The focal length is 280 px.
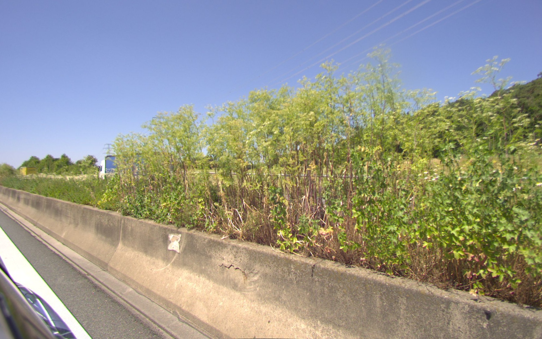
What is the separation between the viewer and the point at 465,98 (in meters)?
2.21

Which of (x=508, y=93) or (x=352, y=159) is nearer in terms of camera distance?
(x=508, y=93)

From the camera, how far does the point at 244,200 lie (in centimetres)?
467

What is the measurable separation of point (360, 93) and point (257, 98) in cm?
165

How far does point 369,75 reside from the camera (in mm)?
2224

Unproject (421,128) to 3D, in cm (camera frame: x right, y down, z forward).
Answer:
(125, -31, 228)

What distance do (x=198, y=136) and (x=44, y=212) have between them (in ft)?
24.1

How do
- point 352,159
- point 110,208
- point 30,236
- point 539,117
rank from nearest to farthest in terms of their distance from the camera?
point 539,117
point 352,159
point 110,208
point 30,236

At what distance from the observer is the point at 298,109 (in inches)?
113

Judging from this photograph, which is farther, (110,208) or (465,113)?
(110,208)

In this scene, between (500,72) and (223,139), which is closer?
(500,72)

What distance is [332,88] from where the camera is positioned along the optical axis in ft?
9.58

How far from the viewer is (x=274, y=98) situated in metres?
3.87

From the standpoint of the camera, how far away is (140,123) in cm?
430

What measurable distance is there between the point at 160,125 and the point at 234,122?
81.1 inches

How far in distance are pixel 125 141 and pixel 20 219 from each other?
25.2 ft

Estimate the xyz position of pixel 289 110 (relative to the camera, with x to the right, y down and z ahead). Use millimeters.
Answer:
(266, -673, 3337)

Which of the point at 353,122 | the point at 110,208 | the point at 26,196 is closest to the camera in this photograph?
the point at 353,122

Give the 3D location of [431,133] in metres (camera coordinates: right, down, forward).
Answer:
(1.35, -0.28, 2.31)

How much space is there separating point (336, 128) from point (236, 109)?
149 centimetres

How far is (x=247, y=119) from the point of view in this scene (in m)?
4.04

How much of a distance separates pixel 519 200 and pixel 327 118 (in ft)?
4.71

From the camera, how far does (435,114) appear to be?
87.2 inches
